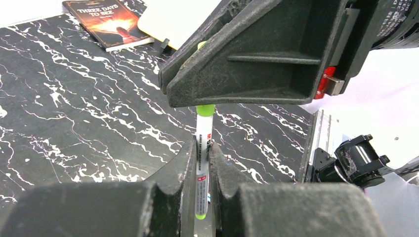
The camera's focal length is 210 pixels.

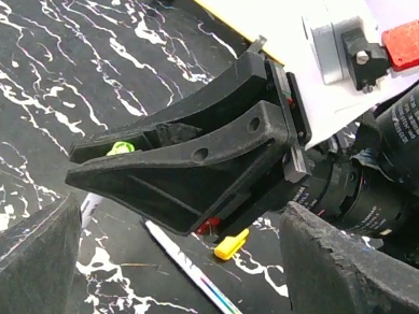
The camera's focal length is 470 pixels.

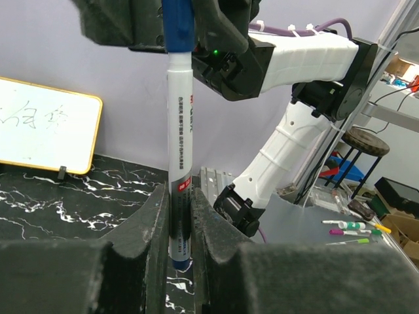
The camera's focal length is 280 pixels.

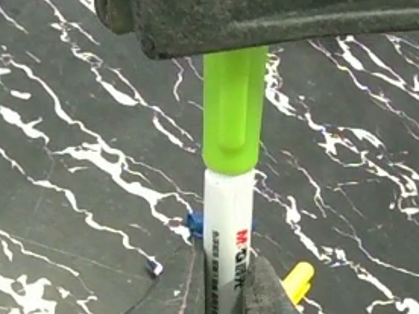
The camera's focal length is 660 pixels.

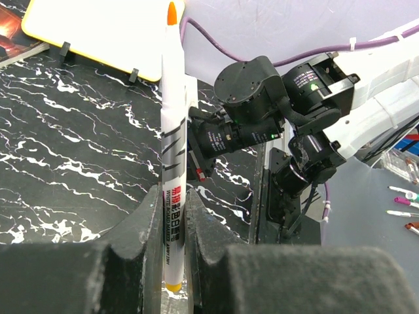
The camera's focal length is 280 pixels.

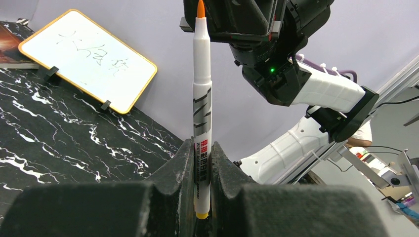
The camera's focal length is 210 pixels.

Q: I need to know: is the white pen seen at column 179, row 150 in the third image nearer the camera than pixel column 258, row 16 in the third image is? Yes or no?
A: yes
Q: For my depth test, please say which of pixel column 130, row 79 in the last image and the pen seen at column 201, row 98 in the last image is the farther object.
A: pixel column 130, row 79 in the last image
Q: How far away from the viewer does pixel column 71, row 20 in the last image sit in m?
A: approx. 0.598 metres
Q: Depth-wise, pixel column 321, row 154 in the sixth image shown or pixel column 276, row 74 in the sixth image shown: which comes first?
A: pixel column 276, row 74 in the sixth image shown
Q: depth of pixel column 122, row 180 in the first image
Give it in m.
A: approx. 0.336 metres
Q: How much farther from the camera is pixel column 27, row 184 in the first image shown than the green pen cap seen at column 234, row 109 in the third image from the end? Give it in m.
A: 0.167 metres
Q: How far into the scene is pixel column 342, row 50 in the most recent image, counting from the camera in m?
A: approx. 0.623 metres
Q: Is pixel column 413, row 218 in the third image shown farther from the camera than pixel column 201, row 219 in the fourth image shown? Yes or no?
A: yes
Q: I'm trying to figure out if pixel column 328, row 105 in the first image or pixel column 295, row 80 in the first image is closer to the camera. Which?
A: pixel column 295, row 80 in the first image
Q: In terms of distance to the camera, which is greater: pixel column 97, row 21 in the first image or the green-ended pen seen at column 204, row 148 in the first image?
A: pixel column 97, row 21 in the first image
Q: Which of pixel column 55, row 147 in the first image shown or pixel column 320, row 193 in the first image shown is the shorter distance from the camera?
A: pixel column 320, row 193 in the first image shown
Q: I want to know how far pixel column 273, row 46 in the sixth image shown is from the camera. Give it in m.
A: approx. 0.263 metres
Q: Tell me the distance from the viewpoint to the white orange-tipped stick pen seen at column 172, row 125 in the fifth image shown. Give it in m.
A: approx. 0.106 metres
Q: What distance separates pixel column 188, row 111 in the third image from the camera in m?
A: approx. 0.113 metres
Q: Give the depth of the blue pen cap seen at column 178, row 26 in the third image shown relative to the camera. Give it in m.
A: approx. 0.099 metres
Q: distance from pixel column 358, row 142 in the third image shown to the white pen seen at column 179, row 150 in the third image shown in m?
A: approx. 2.043 metres
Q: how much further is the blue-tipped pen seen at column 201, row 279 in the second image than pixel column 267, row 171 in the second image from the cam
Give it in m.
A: approx. 0.143 metres
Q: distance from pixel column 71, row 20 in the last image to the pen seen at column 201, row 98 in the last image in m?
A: approx. 0.679 metres
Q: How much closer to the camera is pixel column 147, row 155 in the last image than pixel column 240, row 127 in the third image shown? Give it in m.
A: 0.225 metres
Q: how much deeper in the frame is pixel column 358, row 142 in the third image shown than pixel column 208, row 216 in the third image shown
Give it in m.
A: approx. 1.812 metres
